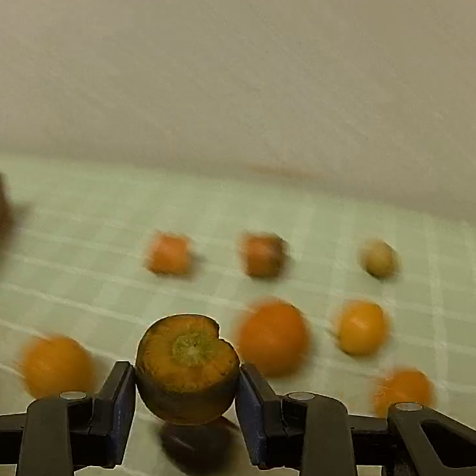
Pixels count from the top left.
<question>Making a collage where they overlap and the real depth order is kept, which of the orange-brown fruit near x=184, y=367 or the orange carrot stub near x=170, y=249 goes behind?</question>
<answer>the orange carrot stub</answer>
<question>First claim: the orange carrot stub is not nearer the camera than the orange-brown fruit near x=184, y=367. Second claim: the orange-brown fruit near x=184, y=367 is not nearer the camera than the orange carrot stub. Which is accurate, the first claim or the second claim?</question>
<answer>the first claim</answer>
